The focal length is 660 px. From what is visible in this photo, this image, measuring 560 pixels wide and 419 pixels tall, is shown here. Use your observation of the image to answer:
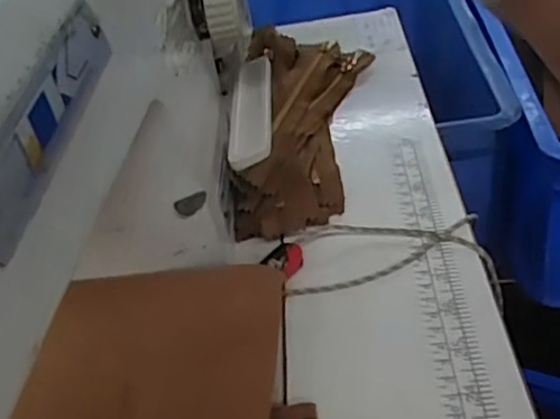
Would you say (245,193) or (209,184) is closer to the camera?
(209,184)

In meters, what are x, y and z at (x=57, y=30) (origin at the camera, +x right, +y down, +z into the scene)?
(-0.067, -0.054, 0.199)

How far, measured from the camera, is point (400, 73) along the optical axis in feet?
1.745

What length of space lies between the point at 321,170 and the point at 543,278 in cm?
30.9

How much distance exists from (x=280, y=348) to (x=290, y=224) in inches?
3.62

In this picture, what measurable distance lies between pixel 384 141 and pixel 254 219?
0.380 ft

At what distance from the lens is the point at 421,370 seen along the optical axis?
0.322 m

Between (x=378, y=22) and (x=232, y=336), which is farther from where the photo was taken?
(x=378, y=22)

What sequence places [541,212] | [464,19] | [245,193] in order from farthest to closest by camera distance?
1. [464,19]
2. [541,212]
3. [245,193]

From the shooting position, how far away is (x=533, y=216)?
1.965ft

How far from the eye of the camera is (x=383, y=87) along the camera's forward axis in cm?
52.6

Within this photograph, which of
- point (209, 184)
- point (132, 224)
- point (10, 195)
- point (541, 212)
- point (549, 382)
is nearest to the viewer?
point (10, 195)

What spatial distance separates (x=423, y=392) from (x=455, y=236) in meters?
0.101

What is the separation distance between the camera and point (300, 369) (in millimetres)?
327

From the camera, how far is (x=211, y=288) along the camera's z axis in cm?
34.5

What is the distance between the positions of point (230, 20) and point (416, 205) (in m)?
0.159

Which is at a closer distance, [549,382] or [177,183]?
[177,183]

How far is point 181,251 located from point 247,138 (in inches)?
2.88

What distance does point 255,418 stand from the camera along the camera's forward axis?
0.983ft

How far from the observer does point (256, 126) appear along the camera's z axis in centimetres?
37.4

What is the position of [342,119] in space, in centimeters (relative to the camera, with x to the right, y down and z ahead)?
(4.6, -6.6, 48.3)

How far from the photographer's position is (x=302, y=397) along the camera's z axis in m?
0.318

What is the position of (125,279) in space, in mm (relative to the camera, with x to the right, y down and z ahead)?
(-82, 37, 346)
